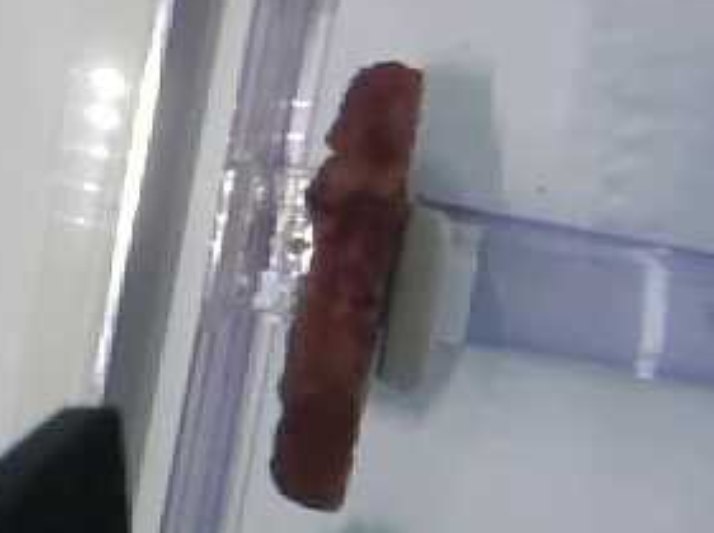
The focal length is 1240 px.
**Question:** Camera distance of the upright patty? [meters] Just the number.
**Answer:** 0.212

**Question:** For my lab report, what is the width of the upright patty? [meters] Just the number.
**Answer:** 0.015

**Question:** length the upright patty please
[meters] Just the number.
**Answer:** 0.086

